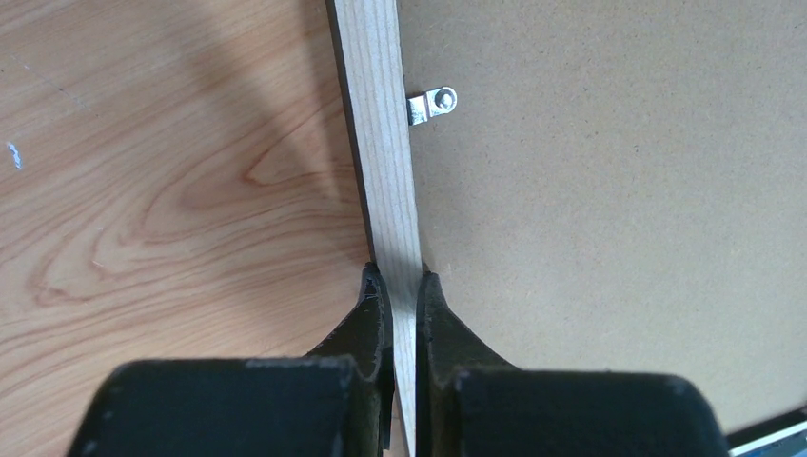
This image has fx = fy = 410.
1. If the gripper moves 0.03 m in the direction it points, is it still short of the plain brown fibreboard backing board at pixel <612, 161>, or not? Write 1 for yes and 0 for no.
1
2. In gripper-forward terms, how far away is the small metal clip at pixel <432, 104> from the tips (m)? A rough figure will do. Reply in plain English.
Along the gripper's pointing direction, the small metal clip at pixel <432, 104> lies ahead of the fingertips by 0.03 m.
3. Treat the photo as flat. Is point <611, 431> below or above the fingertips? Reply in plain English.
In the photo, point <611, 431> is below the fingertips.
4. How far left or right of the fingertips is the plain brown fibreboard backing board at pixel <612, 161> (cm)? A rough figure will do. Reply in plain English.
The lateral move that lines the hand up with the plain brown fibreboard backing board at pixel <612, 161> is 8 cm right.
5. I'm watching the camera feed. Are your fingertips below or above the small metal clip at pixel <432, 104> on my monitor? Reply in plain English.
The fingertips appear below the small metal clip at pixel <432, 104> in the image.
